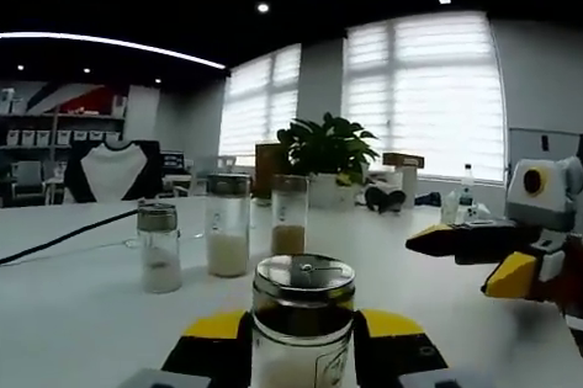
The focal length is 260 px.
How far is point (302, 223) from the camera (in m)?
0.382
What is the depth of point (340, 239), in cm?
51.8
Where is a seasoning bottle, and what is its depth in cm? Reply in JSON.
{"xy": [227, 189], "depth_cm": 28.3}
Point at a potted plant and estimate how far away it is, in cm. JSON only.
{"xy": [330, 152], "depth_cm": 94.5}
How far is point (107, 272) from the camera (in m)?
0.245
